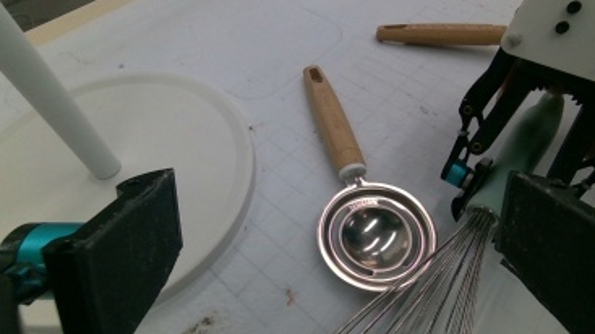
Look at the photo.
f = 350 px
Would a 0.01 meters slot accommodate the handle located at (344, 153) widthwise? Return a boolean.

false

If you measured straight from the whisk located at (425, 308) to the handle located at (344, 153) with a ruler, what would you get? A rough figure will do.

Around 0.11 meters, point to point.

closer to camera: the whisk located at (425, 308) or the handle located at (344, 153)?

Going with the whisk.

